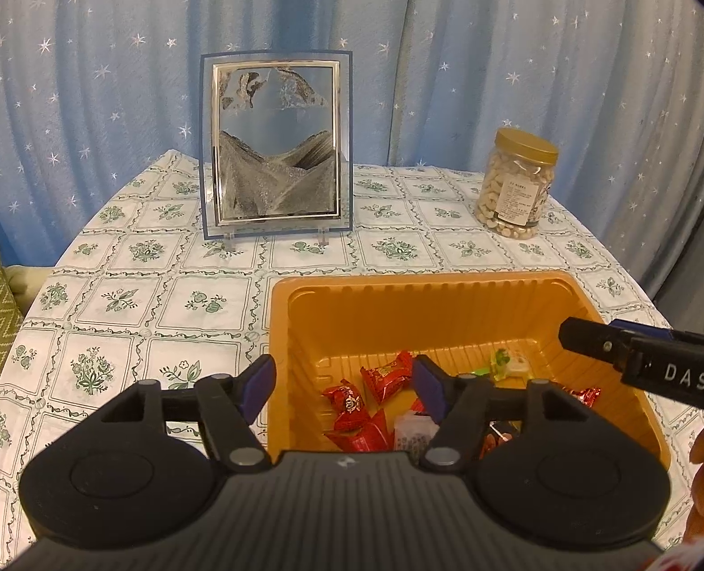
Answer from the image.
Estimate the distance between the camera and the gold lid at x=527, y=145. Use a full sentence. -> Relative to the camera, the gold lid at x=527, y=145 sits at a depth of 14.3 inches.
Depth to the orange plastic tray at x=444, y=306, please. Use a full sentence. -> The distance from the camera to the orange plastic tray at x=444, y=306 comes out to 10.3 inches.
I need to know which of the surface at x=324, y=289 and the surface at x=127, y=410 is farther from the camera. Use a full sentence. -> In this photo, of the surface at x=324, y=289 and the surface at x=127, y=410, the more distant one is the surface at x=324, y=289.
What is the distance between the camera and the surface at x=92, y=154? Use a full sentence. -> From where the picture was taken, the surface at x=92, y=154 is about 20.3 inches away.
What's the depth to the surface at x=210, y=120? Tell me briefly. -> The depth of the surface at x=210, y=120 is 12.3 inches.
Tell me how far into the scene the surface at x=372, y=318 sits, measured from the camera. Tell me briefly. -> The camera depth at the surface at x=372, y=318 is 10.1 inches.
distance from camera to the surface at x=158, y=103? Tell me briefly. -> The surface at x=158, y=103 sits 18.9 inches from the camera.
